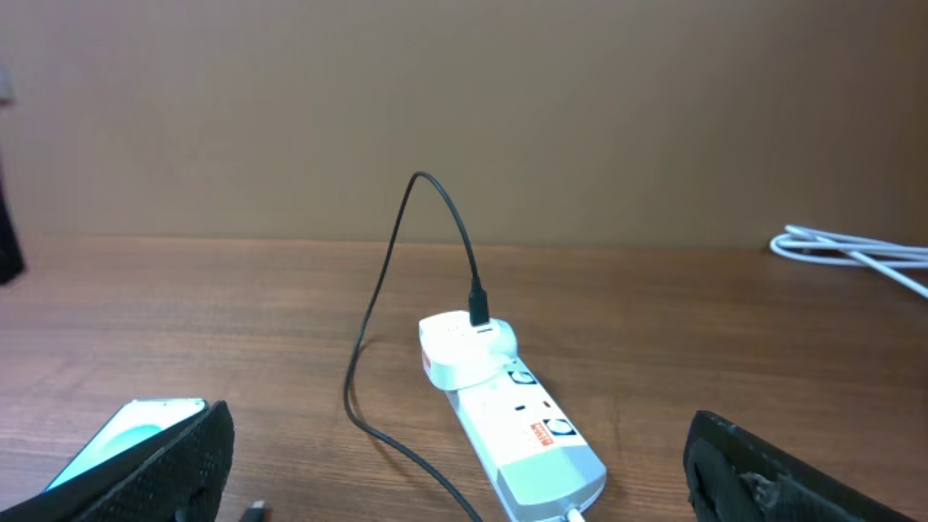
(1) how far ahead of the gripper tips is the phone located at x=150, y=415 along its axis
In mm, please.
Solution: Roughly 195 mm.
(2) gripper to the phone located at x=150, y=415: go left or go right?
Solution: Left.
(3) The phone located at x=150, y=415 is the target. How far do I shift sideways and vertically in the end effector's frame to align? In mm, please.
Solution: 233 mm left / 180 mm down.
